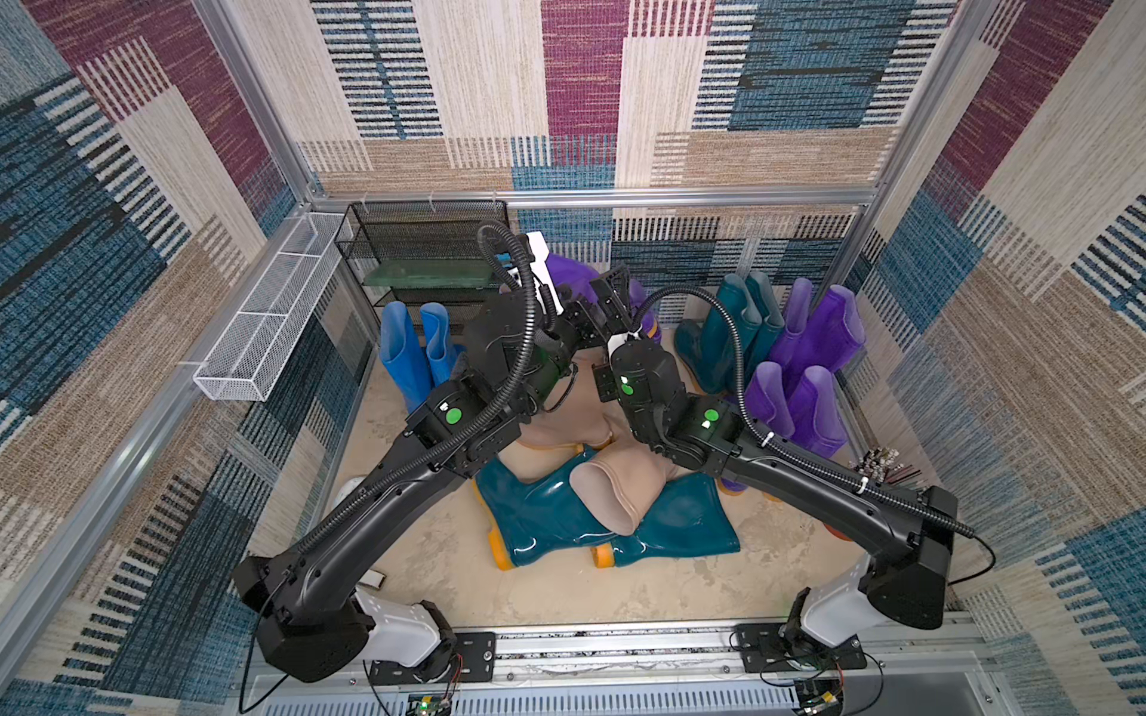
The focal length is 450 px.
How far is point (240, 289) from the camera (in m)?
0.754
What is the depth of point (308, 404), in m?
0.955
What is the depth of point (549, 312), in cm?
50.4
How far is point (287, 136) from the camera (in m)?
0.853
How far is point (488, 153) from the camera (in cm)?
89.8
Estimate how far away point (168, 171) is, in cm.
63.5
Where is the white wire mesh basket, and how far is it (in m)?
(245, 359), 0.719 m
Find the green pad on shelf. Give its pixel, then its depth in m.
(387, 273), 0.997 m
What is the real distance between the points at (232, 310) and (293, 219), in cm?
27.1
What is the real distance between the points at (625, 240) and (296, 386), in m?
0.776
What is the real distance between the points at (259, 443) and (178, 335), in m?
0.243
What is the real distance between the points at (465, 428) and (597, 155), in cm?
71.0
